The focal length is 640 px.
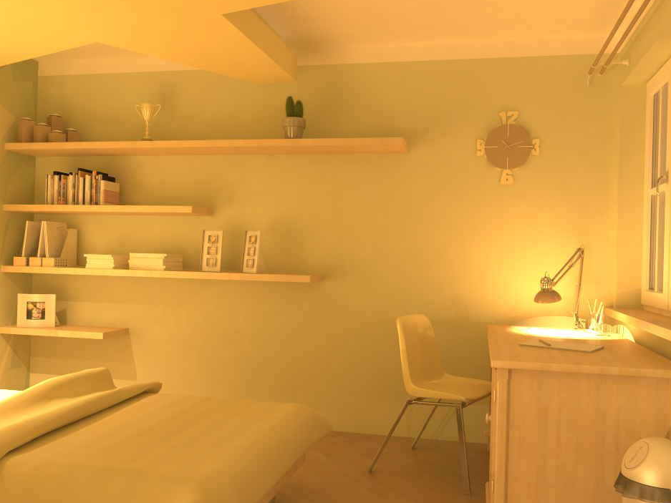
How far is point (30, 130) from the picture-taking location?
4.21m

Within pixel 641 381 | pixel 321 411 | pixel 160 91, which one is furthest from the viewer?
pixel 160 91

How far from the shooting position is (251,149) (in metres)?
3.93

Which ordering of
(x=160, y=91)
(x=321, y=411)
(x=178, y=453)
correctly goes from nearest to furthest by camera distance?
(x=178, y=453) → (x=321, y=411) → (x=160, y=91)

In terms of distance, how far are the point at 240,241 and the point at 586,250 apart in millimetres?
2112

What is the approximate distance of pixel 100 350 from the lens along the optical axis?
4326 millimetres

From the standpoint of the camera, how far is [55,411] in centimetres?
231

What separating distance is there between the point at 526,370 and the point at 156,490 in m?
1.34

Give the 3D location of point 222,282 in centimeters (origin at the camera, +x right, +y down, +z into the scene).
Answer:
(-74, 20, 414)

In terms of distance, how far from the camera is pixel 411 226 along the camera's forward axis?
3.88 m

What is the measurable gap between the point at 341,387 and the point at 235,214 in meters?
1.30

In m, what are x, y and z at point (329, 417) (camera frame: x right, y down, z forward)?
(-0.04, 1.04, 3.96)

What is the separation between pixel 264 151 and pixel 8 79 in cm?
179

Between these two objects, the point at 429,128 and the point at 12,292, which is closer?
the point at 429,128

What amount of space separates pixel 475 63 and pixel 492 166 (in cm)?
63

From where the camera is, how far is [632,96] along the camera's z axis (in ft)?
11.7

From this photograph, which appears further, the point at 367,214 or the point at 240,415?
the point at 367,214

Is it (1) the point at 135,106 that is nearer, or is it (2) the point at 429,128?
(2) the point at 429,128

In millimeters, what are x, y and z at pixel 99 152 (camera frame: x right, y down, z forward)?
(-1544, -650, 4177)

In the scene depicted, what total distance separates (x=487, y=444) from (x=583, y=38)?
8.00ft

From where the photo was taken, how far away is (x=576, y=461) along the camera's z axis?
2.27 metres

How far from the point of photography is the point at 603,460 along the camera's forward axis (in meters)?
2.25

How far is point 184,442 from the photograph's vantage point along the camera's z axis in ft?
7.17
